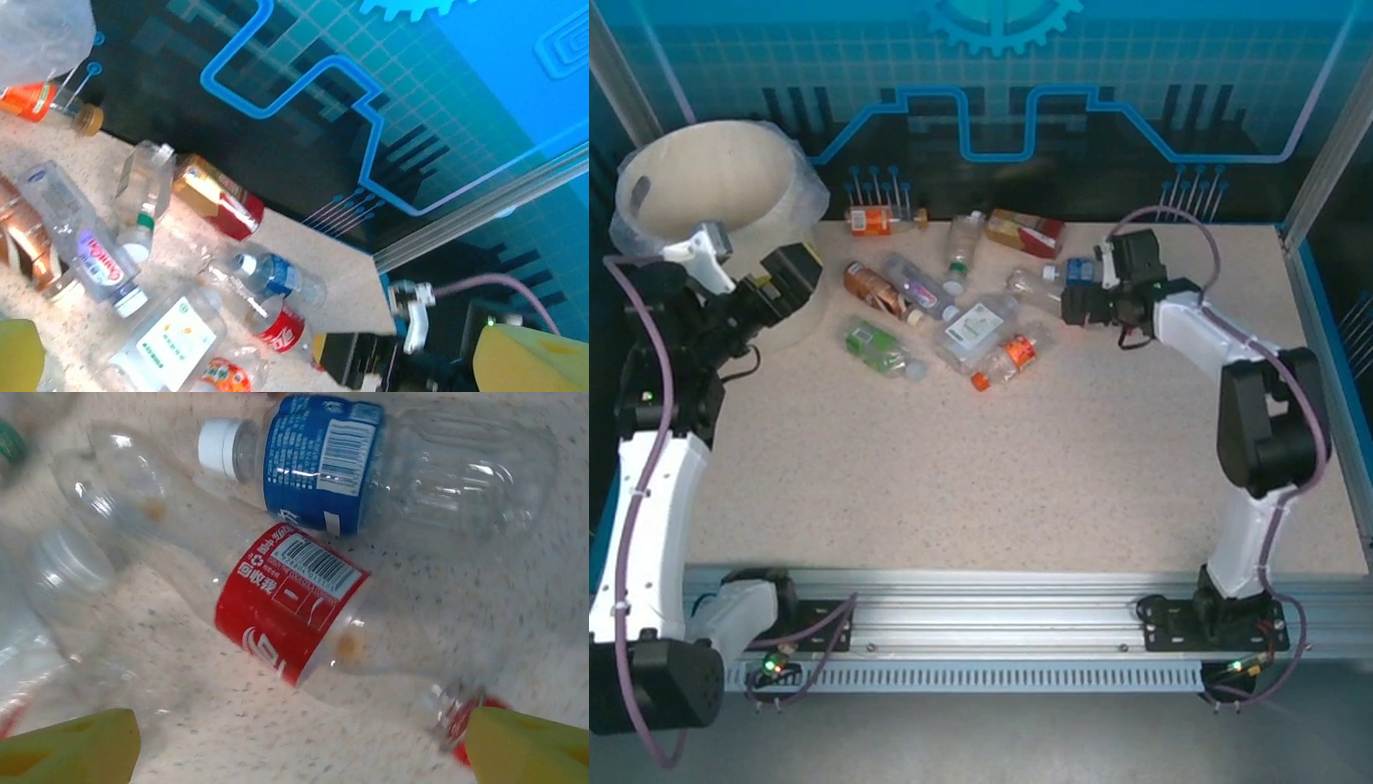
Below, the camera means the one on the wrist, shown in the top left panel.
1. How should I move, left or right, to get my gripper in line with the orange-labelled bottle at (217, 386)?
left
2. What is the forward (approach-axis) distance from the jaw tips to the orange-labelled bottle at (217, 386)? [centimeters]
23.9 cm
